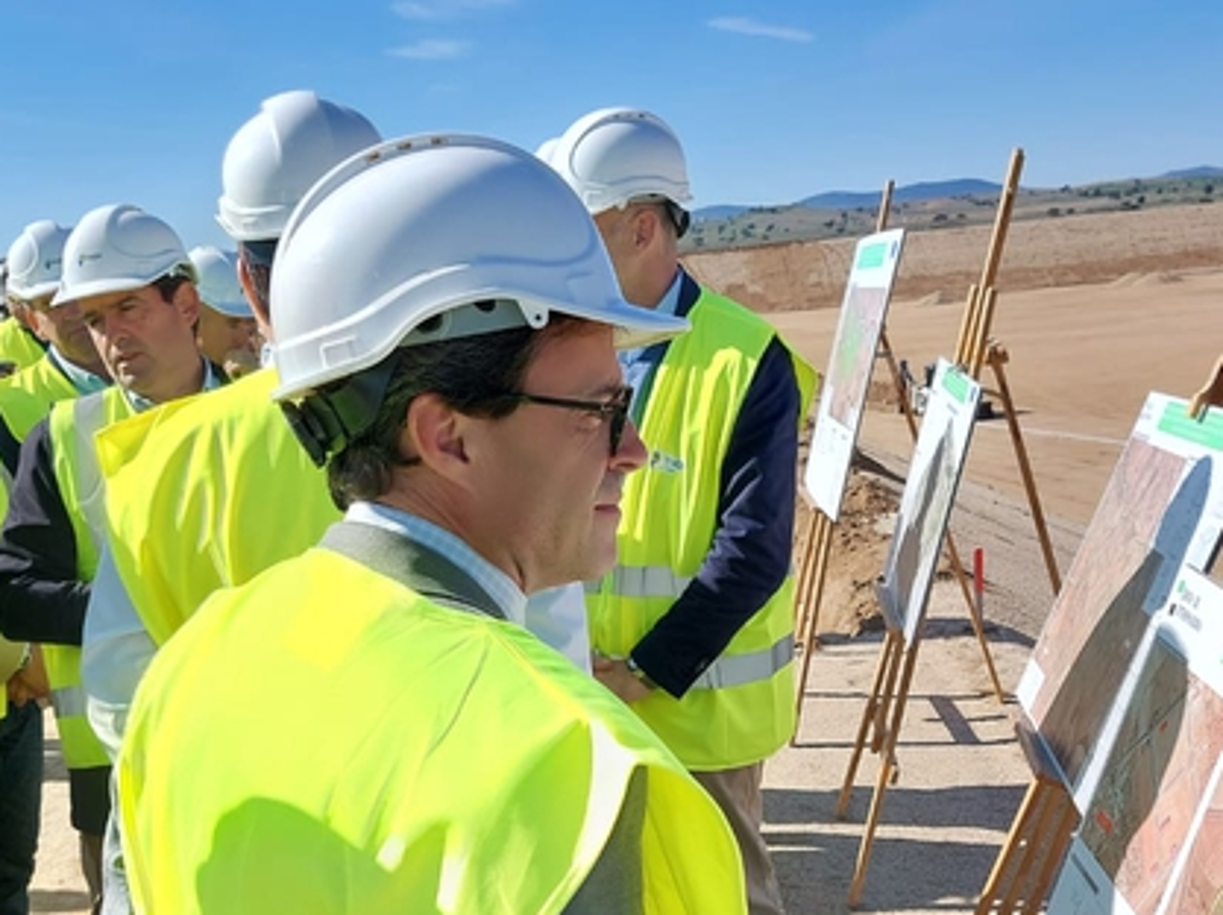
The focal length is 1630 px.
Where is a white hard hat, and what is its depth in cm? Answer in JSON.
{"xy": [438, 259], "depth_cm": 128.1}
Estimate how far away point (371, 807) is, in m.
1.061
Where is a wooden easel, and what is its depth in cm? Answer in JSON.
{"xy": [1033, 851], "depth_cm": 263.1}
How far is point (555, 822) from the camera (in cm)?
101.4
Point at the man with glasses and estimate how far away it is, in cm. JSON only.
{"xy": [702, 549], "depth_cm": 257.5}
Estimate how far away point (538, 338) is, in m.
1.282
